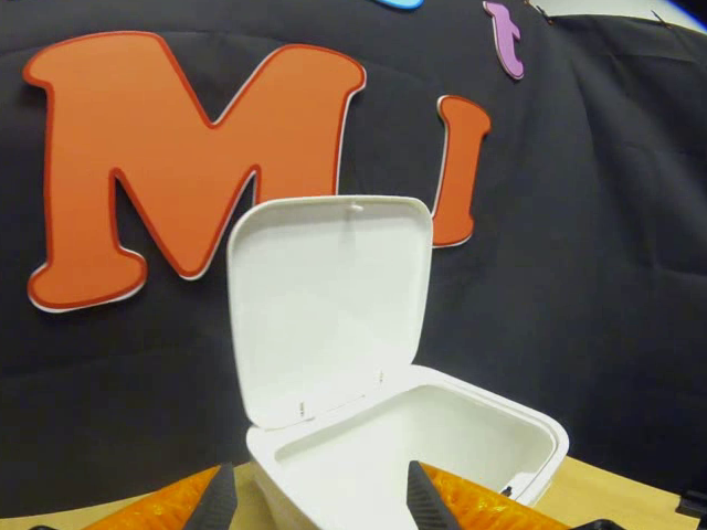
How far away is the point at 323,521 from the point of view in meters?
0.161

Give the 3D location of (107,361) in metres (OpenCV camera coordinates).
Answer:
(-0.280, 0.115, 0.318)

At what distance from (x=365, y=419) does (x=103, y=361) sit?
0.305 meters

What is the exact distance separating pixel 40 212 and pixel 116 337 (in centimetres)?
18.0

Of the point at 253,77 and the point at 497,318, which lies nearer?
the point at 253,77

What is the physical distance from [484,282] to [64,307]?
59.7cm

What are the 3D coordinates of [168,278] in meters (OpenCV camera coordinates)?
(-0.198, 0.011, 0.344)

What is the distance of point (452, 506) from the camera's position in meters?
0.091

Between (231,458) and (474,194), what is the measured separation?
0.620 m

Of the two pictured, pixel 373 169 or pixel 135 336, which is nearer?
pixel 135 336

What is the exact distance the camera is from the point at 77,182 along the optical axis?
25.3 centimetres

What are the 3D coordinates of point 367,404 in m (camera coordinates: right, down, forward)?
(0.016, 0.153, 0.319)

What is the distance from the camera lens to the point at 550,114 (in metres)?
0.561

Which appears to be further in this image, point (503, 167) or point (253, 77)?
point (503, 167)

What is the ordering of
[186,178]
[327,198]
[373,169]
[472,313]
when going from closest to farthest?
1. [327,198]
2. [186,178]
3. [373,169]
4. [472,313]

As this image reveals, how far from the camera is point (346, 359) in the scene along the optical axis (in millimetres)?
309

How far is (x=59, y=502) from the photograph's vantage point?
282 millimetres

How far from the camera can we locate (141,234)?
313 millimetres

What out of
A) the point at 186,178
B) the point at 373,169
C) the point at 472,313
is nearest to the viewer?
the point at 186,178

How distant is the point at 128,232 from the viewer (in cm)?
30.3

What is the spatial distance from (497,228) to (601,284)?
49.7 centimetres

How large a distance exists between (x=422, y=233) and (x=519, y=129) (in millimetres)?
381

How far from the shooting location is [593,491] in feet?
1.183
